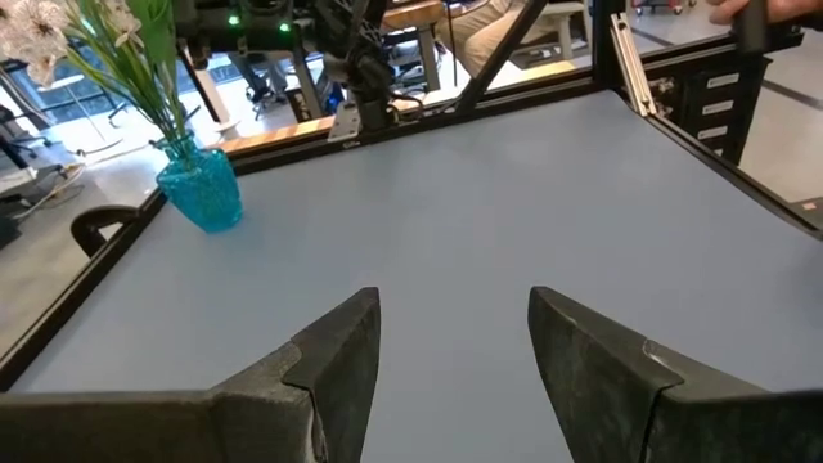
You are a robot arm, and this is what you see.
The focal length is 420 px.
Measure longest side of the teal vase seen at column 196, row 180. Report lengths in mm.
About 124mm
